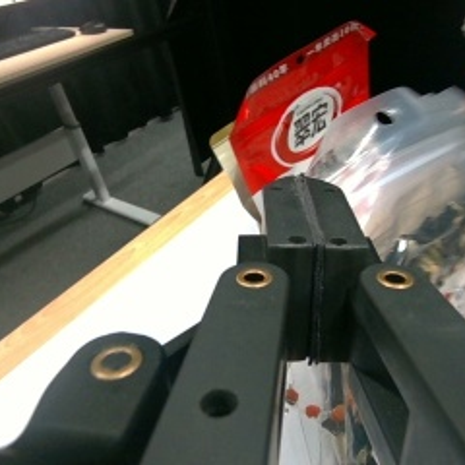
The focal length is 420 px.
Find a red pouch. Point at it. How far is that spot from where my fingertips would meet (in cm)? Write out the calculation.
Where the fingertips would meet: pixel (289, 214), depth: about 10.8 cm
Red pouch: pixel (312, 86), depth: about 36.0 cm
Ahead = object depth - fingertip depth = 36.0 - 10.8 = 25.2 cm
Right of the fingertips: about 3.1 cm
Down from the fingertips: about -12.1 cm
Total distance = sqrt(ahead^2 + right^2 + down^2) = sqrt(25.2^2 + 3.1^2 + (-12.1)^2) = 28.1 cm
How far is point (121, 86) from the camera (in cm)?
238.7
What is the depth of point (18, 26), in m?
1.79
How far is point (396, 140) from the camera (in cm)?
14.6
